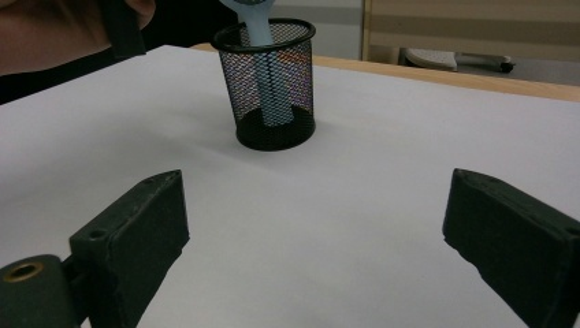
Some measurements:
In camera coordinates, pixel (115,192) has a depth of 25.7 centimeters.
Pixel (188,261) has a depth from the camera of 19.4 centimeters.
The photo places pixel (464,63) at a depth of 186.0 centimeters.
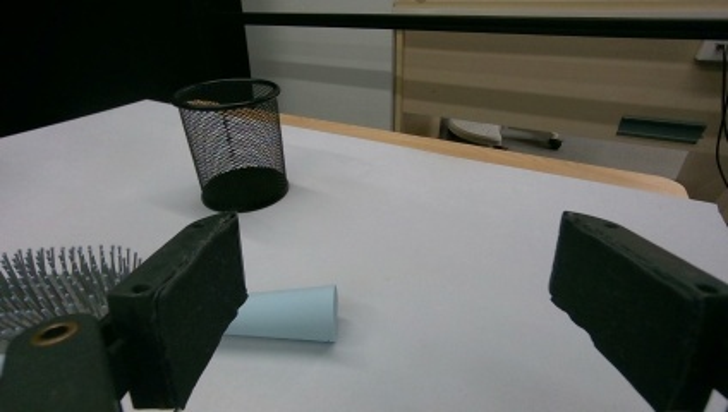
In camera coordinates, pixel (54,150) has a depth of 47.1 centimeters.
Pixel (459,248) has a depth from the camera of 28.6 centimeters.
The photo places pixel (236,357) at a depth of 20.4 centimeters.
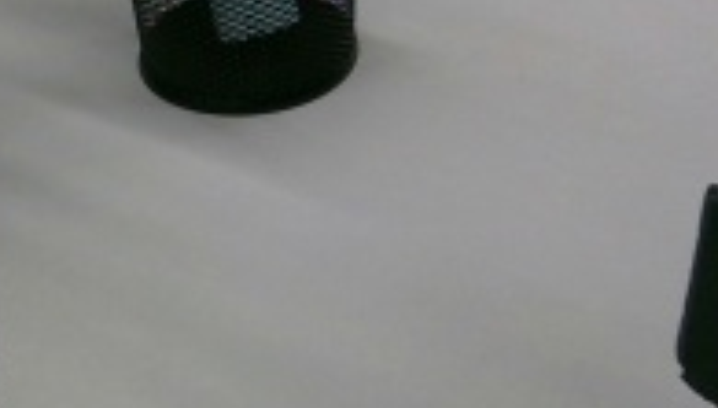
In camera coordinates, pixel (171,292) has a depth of 21.3 centimeters.
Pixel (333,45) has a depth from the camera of 27.8 centimeters.
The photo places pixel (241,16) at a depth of 25.4 centimeters.
